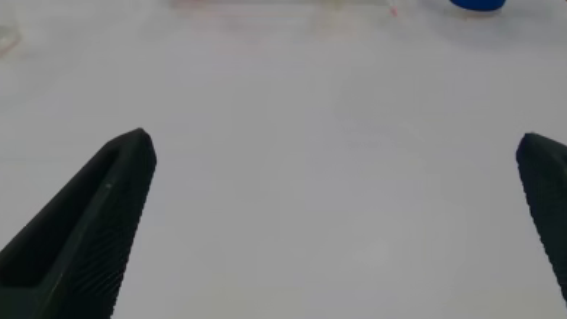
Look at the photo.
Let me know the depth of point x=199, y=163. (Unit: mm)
330 mm.
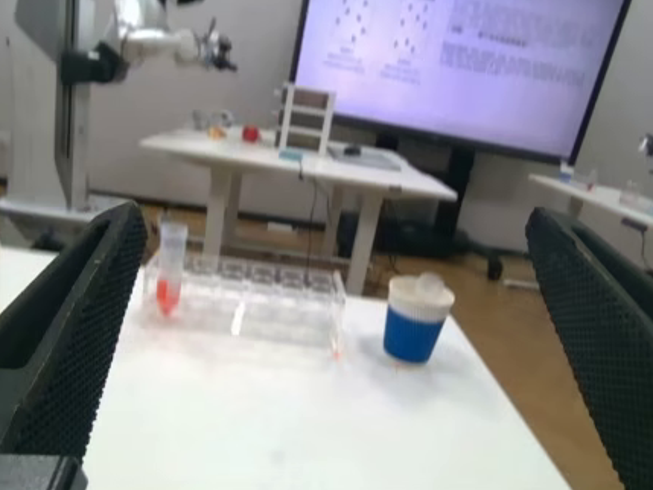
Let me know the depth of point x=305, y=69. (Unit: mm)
2986 mm.
